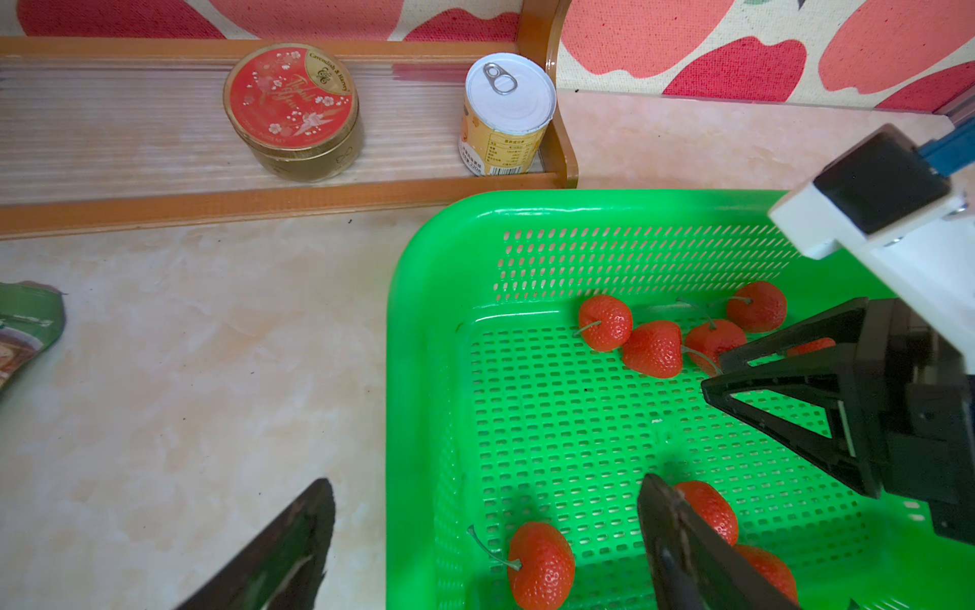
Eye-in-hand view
Checking: how far is the green basket at (529, 430) from my camera right now?

23.8 cm

How should the jaws travel relative to themselves to get to the can at (289, 87)?

Left by 15.2 cm; up by 10.6 cm; forward by 25.0 cm

Measure the sideways offset of the green basket at (529, 430) from the jaws.

Right by 3.3 cm

